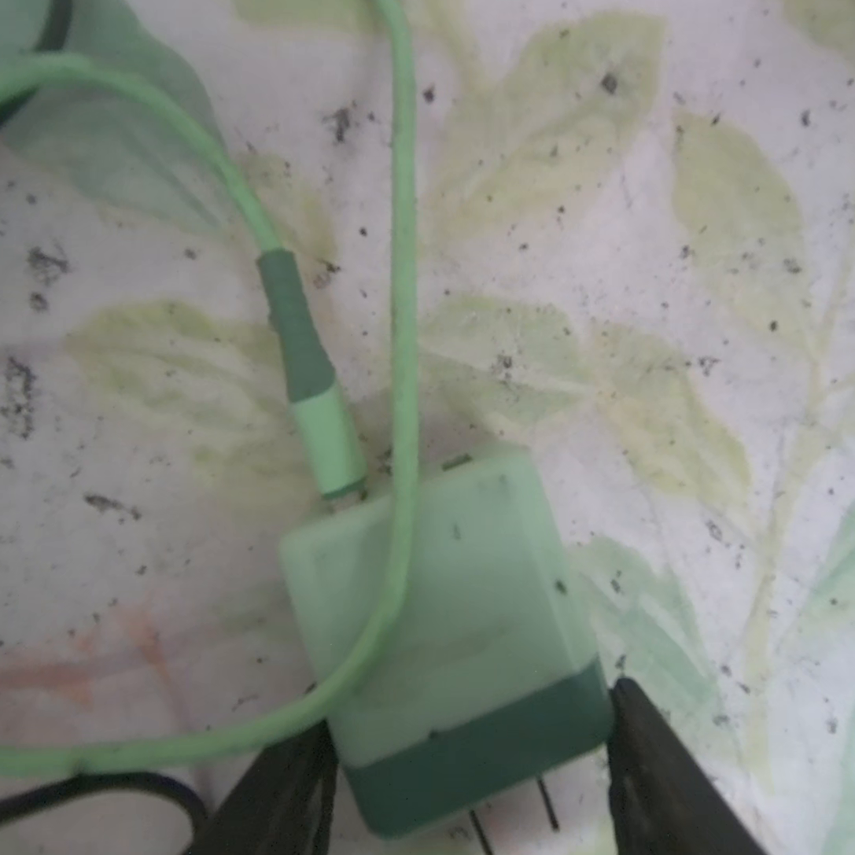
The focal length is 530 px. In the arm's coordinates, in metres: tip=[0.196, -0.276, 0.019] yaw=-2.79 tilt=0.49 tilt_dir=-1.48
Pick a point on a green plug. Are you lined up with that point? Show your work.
Green plug: at (441, 637)
Spot straight below the gripper: (470, 718)
Gap right in the image ~ -0.006 m
Gap up in the image ~ 0.020 m
Image right, in the arm's axes = (cos(yaw), sin(yaw)) = (cos(-2.79), sin(-2.79)) = (-0.939, -0.344)
Image up, in the arm's axes = (-sin(yaw), cos(yaw)) = (0.344, -0.939)
Move = gap right * image right + gap up * image up = -0.006 * (-0.939, -0.344) + 0.020 * (0.344, -0.939) = (0.013, -0.017) m
Goal = tip + move = (0.196, -0.276) + (0.013, -0.017) = (0.209, -0.293) m
Length of the move = sqrt(0.013**2 + (-0.017)**2) = 0.021 m
Lined up (within 0.02 m)? 0.021 >= 0.02, so no
